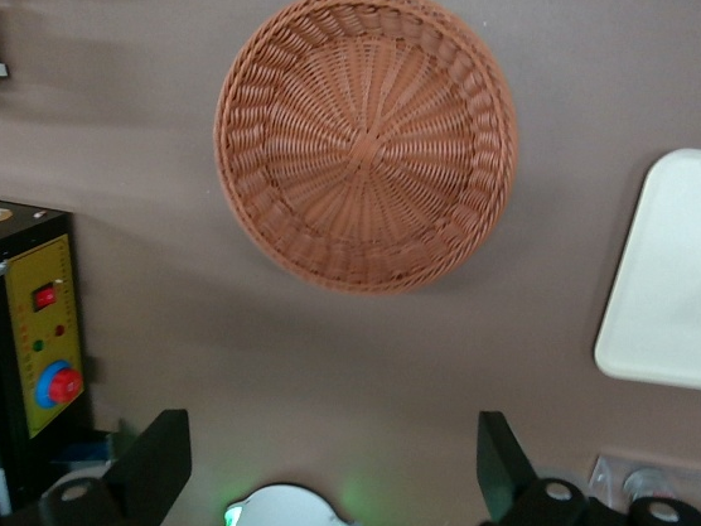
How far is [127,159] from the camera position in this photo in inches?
22.40

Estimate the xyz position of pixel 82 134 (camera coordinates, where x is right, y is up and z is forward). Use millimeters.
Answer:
(-304, 146, 567)

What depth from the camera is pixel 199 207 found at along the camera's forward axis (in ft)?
1.895

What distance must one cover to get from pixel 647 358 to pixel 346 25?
49.7 cm

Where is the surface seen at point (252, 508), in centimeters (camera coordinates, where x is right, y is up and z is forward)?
(-13.5, -34.2, 68.6)

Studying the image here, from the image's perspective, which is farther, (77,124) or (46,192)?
(46,192)

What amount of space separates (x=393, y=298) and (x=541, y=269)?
172 millimetres

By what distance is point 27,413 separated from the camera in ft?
1.918

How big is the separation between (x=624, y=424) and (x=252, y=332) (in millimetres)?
484

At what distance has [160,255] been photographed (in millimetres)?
608

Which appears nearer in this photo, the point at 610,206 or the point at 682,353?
the point at 610,206

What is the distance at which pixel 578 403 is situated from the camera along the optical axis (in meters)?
0.595

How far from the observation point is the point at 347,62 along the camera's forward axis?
18.98 inches

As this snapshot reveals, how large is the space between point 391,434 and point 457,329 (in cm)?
18.2

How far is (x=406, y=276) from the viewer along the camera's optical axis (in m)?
0.515

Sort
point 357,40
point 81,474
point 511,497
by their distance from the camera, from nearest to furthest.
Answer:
point 511,497
point 357,40
point 81,474

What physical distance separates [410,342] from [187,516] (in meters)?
0.475

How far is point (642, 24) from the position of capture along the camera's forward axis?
0.441 meters

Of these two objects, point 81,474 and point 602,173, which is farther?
point 81,474

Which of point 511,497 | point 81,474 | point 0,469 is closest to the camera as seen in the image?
point 511,497

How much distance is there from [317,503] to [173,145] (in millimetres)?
510

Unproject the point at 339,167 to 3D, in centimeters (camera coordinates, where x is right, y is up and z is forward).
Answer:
(-1.1, 10.2, 52.3)

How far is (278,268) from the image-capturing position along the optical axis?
590mm
